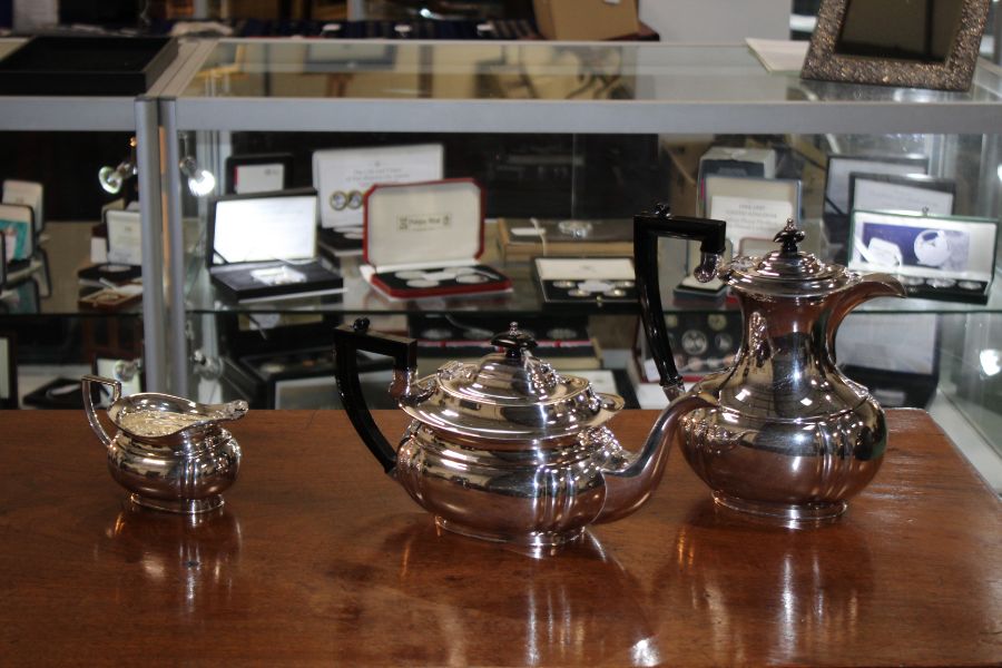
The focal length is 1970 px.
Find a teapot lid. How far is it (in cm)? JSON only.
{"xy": [511, 396], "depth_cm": 143.6}
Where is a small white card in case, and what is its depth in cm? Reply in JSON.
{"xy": [367, 173], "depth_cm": 241.4}
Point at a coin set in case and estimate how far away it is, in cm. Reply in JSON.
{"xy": [428, 241], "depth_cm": 237.0}
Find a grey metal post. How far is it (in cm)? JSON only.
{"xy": [151, 242], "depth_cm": 214.5}
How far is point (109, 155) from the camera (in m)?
2.189
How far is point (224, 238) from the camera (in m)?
2.305
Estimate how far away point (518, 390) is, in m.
1.437
